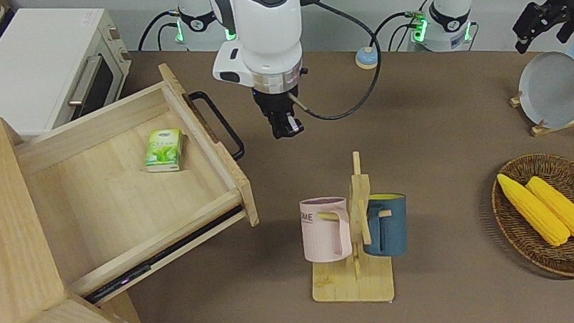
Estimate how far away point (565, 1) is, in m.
0.682
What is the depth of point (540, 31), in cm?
73.4
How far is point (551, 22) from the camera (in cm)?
72.3
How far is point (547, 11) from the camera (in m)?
0.710
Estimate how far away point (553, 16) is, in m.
0.718
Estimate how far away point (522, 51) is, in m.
0.778
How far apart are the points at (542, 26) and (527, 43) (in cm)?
3.8
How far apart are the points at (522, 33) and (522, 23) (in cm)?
1.6
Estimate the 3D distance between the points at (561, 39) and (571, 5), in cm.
13.9
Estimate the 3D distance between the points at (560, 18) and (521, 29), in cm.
5.9
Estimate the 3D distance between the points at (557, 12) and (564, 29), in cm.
9.7
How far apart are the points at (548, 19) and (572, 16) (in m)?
0.047
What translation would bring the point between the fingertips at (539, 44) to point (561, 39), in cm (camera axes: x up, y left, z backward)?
1.0, -4.3, -0.5
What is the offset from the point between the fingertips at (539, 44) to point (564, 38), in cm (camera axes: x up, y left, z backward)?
1.1, -4.5, 0.2
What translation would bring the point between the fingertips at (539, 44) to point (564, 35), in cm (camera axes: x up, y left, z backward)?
1.6, -4.4, 0.4
